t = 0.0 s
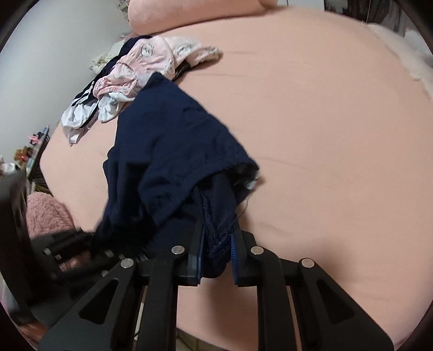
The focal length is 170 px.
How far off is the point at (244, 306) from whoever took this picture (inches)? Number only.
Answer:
4.3
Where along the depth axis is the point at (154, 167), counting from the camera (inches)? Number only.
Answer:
5.0
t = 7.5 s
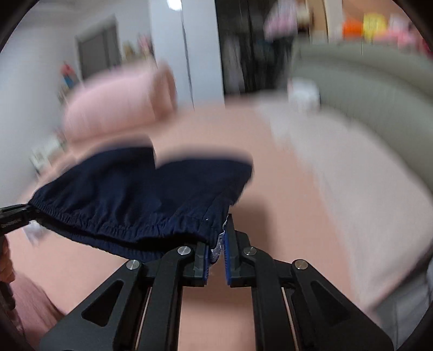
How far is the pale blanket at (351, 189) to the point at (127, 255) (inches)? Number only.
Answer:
20.5
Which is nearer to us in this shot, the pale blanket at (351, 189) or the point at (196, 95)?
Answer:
pale blanket at (351, 189)
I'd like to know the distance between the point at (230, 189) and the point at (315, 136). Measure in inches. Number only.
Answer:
26.1
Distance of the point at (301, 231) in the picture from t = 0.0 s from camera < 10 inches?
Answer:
yes
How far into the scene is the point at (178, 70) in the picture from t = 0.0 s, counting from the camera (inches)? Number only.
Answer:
10.7
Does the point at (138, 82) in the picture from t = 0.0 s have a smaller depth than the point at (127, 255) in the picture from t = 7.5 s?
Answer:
no
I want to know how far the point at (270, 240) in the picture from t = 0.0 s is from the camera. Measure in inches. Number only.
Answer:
5.1
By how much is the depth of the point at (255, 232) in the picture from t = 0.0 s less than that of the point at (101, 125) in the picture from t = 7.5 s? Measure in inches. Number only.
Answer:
25.7
